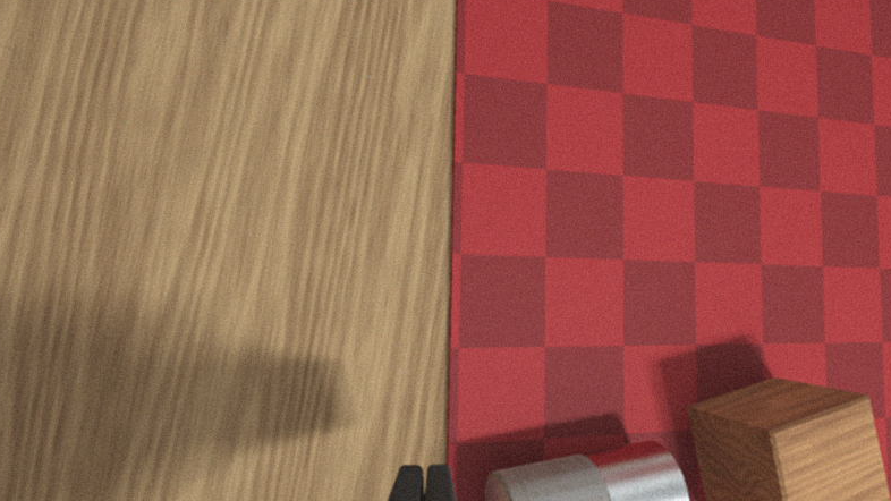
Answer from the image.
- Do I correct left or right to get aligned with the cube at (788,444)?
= right
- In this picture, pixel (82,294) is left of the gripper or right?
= left
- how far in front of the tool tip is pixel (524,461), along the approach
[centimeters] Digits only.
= 4.0
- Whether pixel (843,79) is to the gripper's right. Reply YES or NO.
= YES
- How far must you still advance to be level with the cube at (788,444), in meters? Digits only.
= 0.028
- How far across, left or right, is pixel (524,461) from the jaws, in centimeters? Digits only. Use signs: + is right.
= 2.6
